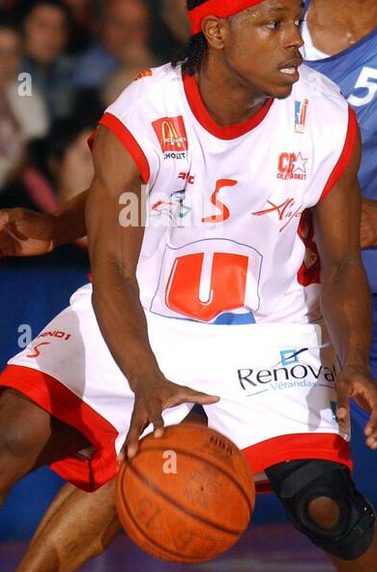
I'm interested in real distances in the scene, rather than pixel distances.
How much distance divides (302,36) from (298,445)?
1293 millimetres

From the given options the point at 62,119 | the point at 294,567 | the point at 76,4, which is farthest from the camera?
the point at 76,4

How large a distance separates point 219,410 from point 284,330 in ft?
0.94

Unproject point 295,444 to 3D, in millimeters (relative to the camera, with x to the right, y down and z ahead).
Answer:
(272, 404, 6265)

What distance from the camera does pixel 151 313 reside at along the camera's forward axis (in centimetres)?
645

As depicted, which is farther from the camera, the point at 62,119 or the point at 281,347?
the point at 62,119

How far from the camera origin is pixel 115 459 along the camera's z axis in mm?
6458

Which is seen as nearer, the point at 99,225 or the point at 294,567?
the point at 99,225

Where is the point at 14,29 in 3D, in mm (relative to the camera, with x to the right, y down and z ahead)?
(-904, -1335, 12760)

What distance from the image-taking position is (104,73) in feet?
44.8

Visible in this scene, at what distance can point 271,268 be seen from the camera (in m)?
6.45

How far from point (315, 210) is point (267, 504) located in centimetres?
554

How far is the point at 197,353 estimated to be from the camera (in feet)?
20.8

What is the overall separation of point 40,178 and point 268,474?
563cm

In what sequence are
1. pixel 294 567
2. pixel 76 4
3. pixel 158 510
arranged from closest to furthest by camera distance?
pixel 158 510 < pixel 294 567 < pixel 76 4

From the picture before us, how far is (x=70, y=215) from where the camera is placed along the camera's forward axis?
6.70m

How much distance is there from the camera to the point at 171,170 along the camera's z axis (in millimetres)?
6305

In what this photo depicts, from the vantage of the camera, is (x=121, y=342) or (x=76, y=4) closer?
(x=121, y=342)

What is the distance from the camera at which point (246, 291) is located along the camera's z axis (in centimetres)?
643

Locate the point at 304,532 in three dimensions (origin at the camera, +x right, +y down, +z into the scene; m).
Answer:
(0.29, 0.62, 6.20)

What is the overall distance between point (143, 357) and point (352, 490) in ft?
2.13

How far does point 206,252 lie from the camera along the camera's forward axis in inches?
253

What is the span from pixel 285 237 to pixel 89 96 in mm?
6909
